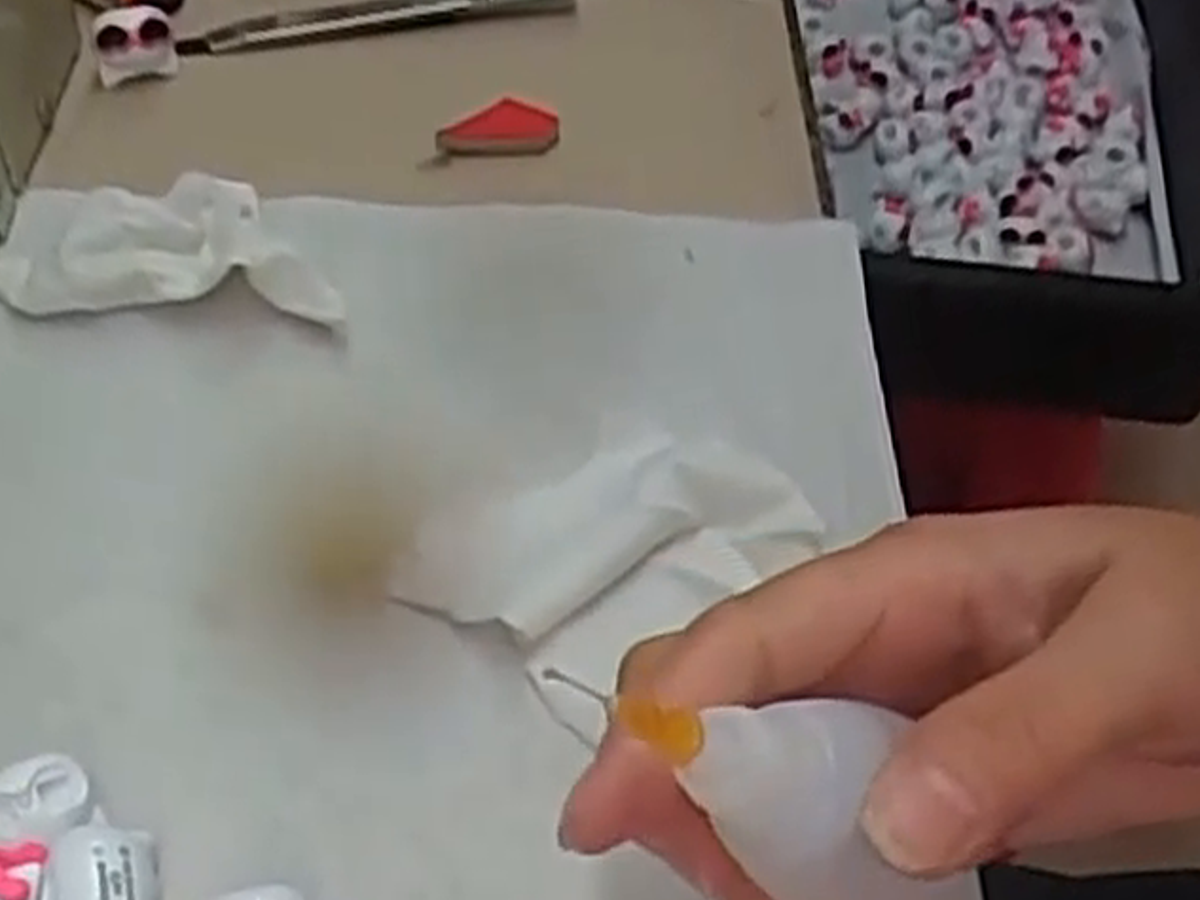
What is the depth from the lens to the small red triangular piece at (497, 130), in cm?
44.8
